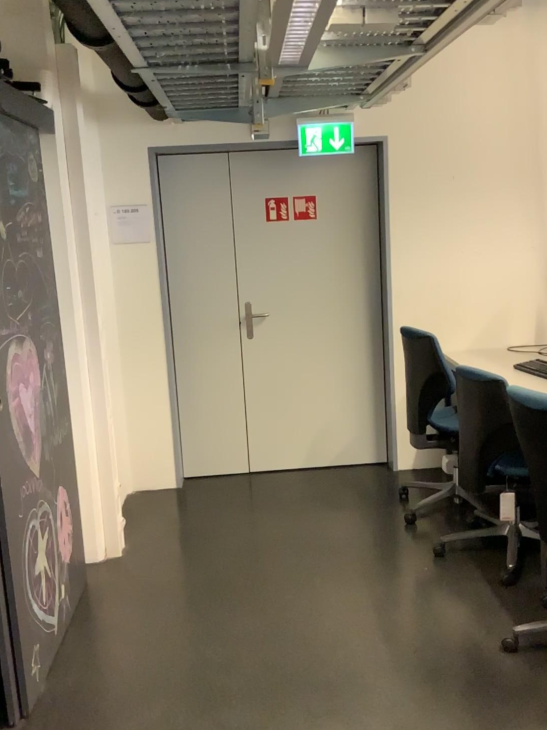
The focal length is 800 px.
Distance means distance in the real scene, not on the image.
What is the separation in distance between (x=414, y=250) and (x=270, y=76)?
2073 mm

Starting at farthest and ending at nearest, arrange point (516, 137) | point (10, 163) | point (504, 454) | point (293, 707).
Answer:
point (516, 137)
point (504, 454)
point (10, 163)
point (293, 707)

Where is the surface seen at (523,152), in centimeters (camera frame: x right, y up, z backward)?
(147, 125, -466)

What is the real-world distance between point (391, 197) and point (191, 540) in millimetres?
2258

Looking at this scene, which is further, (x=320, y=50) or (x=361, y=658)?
(x=361, y=658)

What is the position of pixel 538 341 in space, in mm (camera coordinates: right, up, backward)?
(1623, 146, -4862)

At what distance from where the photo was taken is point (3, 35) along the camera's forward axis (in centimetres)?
340

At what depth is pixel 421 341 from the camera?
4054 mm

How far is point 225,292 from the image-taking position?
16.2 ft

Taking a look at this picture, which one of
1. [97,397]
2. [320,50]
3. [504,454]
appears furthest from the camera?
[97,397]

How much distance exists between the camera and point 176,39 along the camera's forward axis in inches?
89.8

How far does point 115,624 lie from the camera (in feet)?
10.8

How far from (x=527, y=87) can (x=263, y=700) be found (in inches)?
143

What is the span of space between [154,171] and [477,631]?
10.1 ft

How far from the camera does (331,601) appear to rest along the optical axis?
335cm

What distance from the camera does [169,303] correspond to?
16.0 ft

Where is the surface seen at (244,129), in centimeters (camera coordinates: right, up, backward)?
(-16, 133, -451)

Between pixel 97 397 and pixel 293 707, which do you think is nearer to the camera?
pixel 293 707

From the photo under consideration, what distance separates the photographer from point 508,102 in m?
4.60

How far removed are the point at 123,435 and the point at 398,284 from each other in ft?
6.03

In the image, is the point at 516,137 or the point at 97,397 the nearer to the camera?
the point at 97,397

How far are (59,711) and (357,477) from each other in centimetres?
257

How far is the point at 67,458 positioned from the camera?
3486mm
